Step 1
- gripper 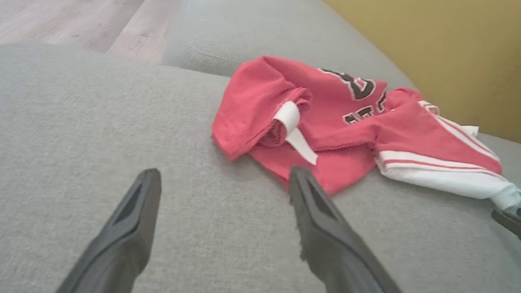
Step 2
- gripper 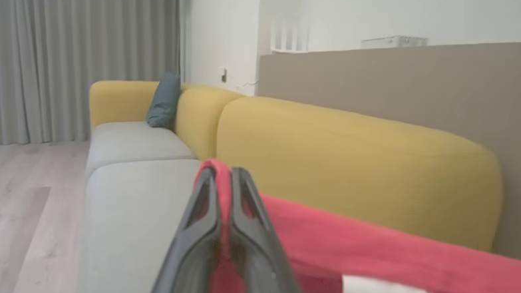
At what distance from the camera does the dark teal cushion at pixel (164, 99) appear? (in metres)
2.366 m
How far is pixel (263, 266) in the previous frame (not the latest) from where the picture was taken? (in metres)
0.206 m
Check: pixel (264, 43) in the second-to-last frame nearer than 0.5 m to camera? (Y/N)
N
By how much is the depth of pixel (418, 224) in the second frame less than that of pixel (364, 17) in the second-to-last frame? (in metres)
0.475 m
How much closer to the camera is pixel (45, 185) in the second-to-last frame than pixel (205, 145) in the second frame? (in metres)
1.554 m
